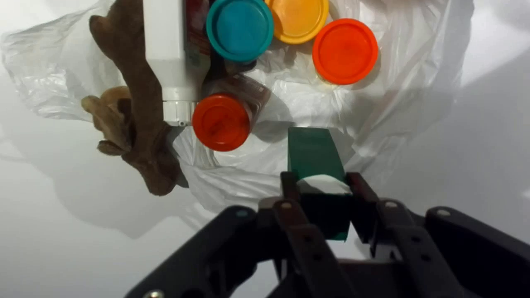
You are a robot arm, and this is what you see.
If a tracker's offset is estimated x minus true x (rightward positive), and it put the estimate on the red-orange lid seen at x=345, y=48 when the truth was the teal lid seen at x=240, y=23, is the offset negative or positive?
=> positive
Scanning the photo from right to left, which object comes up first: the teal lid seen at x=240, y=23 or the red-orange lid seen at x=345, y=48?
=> the red-orange lid
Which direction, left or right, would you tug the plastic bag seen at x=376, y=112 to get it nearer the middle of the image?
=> left
